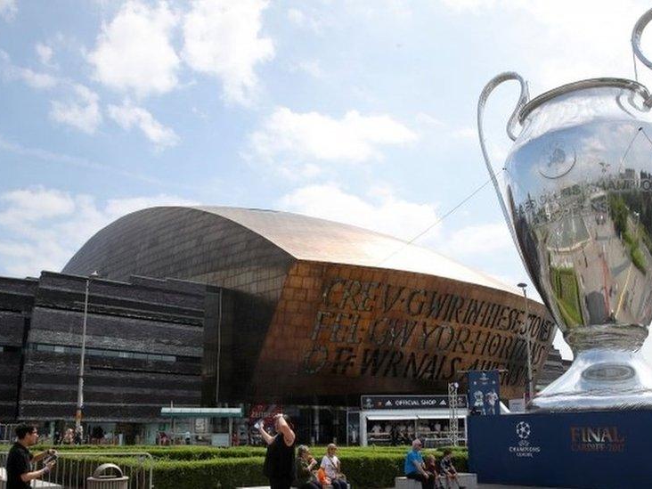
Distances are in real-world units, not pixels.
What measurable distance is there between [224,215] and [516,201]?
1642 inches

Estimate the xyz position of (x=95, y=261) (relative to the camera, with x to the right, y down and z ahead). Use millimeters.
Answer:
(-22500, 1658, 71670)

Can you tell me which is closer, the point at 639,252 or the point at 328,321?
the point at 639,252

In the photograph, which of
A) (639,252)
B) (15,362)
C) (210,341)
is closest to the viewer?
(639,252)

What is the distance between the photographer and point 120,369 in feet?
149

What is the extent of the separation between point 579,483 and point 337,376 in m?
34.2

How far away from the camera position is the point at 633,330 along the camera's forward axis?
1470 centimetres

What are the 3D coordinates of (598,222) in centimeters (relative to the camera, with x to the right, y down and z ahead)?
(546, -45, 1447)

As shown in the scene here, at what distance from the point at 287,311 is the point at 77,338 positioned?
41.7ft

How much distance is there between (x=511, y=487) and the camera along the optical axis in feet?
55.1

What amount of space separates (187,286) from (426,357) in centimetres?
1766

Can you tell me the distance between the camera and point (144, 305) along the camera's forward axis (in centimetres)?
4798

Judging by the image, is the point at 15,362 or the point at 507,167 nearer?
the point at 507,167

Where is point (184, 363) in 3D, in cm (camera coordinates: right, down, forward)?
(-950, 804, 4923)

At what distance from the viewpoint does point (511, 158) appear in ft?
51.8

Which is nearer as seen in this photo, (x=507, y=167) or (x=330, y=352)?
(x=507, y=167)

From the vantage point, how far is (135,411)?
45.7 meters

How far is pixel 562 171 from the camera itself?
14.7 metres

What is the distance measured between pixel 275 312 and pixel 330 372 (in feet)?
19.4

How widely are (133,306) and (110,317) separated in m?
1.90

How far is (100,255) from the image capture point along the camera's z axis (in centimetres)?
7141

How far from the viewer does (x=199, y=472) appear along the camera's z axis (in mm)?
17325

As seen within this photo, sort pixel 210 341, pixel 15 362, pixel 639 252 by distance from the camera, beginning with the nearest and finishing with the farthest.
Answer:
pixel 639 252 → pixel 15 362 → pixel 210 341
